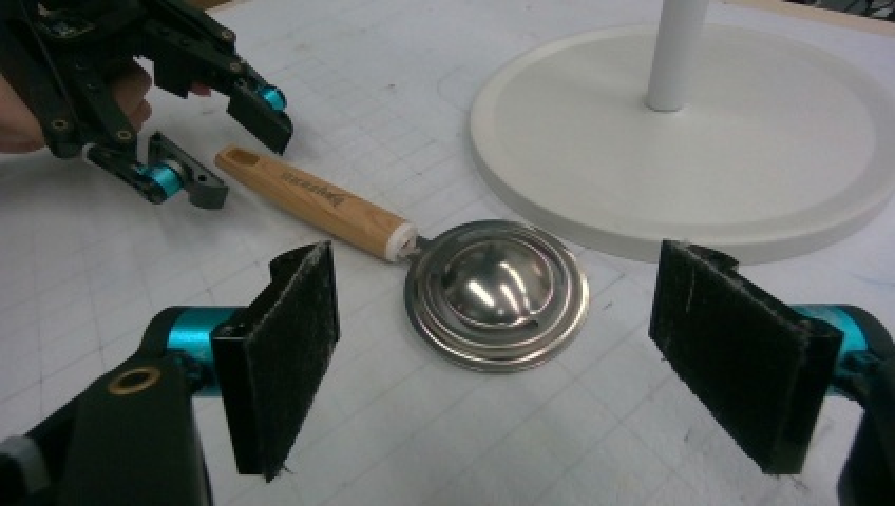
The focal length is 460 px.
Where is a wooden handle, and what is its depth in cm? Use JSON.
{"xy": [324, 205], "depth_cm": 21.1}
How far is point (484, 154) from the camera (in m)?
0.235
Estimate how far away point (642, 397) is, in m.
0.151
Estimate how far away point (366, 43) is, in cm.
38.0
